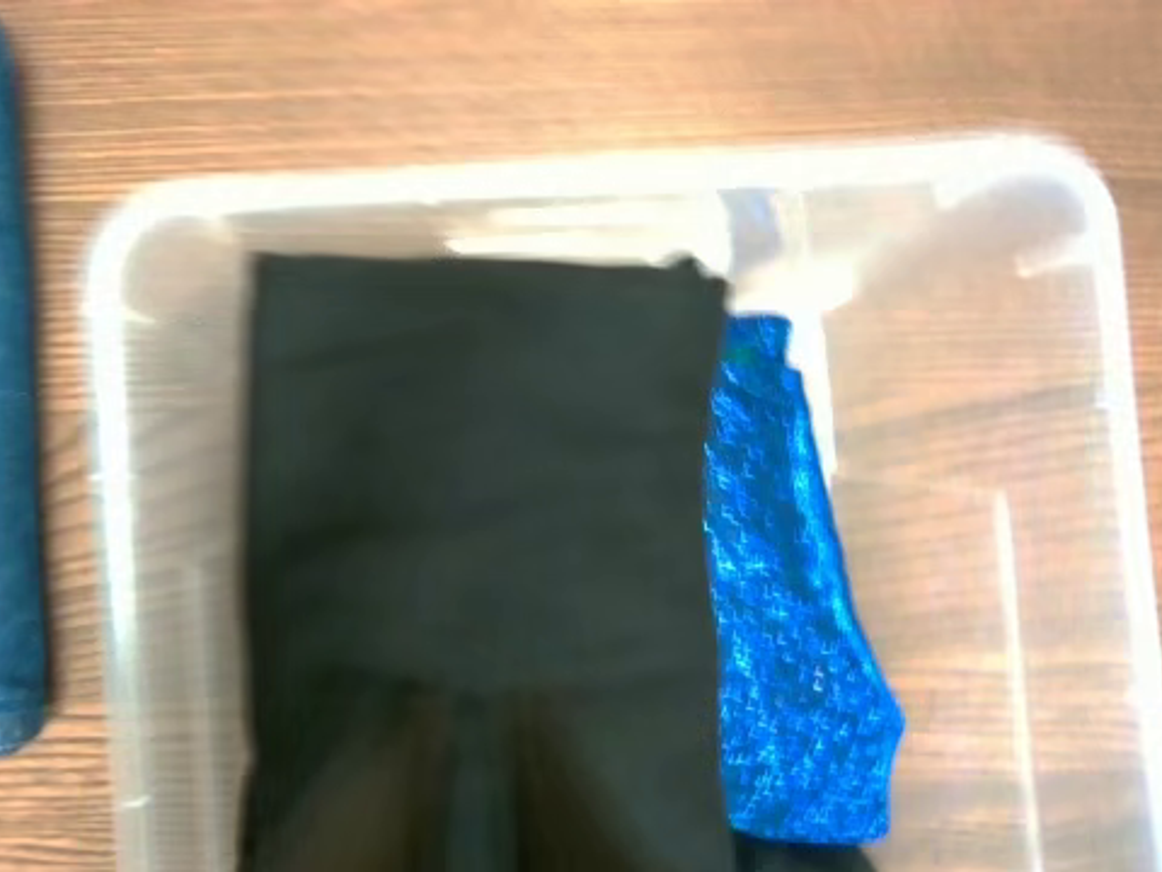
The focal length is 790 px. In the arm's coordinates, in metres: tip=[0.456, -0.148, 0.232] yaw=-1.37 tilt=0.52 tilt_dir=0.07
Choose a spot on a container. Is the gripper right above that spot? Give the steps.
Container: pixel (1037, 679)
Spot straight below the gripper: (421, 552)
Offset right in the picture ≈ 0.276 m
Offset up in the picture ≈ -0.056 m
Picture right, in the arm's axes = (cos(yaw), sin(yaw)) = (cos(-1.37), sin(-1.37)) = (0.199, -0.980)
Picture up, in the arm's axes = (-sin(yaw), cos(yaw)) = (0.980, 0.199)
Move = offset right × picture right + offset up × picture up = 0.276 × (0.199, -0.980) + (-0.056) × (0.980, 0.199) = (0.000, -0.282) m
Goal = tip + move = (0.456, -0.148) + (0.000, -0.282) = (0.456, -0.430) m
Length of the move = √(0.000² + (-0.282)²) = 0.282 m
Lined up (within 0.02 m)? 0.282 ≥ 0.02, so no
